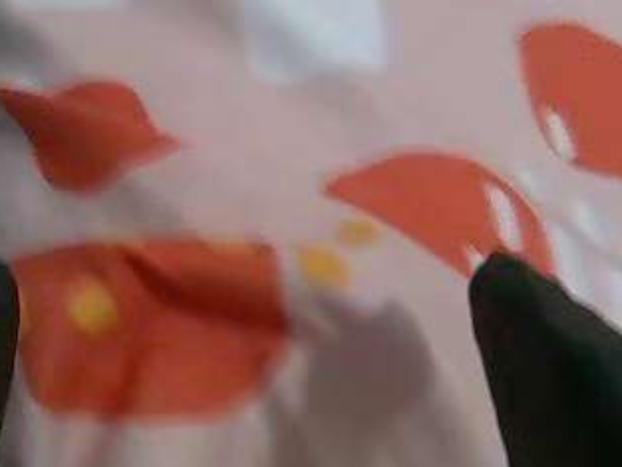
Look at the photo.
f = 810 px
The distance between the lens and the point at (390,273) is 154 mm.
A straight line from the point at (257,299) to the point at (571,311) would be 61 mm long.
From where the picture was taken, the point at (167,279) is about 146 mm away.
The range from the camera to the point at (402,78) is 219 mm.
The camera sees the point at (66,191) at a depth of 176 mm.
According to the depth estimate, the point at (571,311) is 97 mm from the camera.
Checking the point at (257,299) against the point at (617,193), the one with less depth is the point at (257,299).
